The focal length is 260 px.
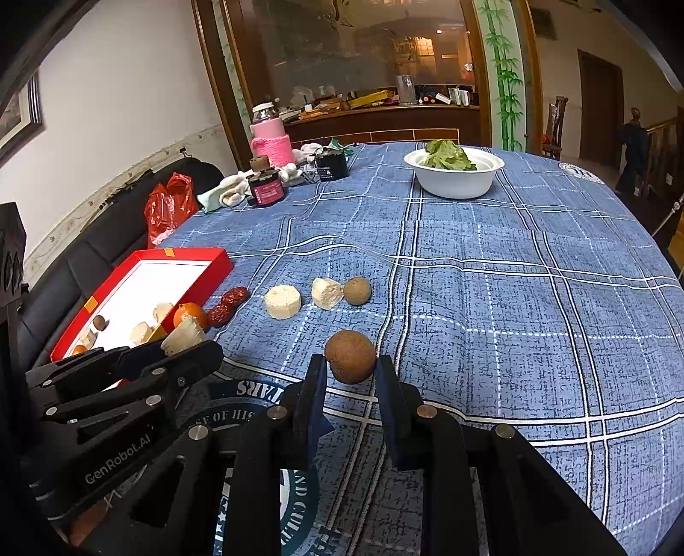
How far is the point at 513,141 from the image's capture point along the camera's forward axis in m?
0.936

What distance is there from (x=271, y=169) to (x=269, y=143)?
0.106m

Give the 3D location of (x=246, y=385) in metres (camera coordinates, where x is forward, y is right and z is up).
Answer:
(0.178, -0.077, -0.068)

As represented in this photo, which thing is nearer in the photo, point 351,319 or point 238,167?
point 351,319

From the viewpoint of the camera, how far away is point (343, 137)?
3.600ft

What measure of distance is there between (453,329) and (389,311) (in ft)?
0.170

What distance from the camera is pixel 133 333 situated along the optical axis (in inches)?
8.52

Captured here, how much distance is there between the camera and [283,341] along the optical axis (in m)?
0.202

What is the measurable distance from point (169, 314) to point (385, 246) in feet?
0.762

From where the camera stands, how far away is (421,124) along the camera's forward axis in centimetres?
95.1

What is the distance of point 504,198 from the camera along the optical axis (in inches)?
12.65

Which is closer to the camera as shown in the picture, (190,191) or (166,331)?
(166,331)

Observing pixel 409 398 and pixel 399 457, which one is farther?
pixel 409 398

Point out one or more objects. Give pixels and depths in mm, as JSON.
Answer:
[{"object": "blue tablecloth", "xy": [492, 300], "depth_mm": 195}]

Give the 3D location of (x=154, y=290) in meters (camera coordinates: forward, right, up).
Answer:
(0.297, -0.275, 0.005)

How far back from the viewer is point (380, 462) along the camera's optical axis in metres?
0.125

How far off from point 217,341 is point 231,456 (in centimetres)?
16.5

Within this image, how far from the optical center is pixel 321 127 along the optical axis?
1.096m
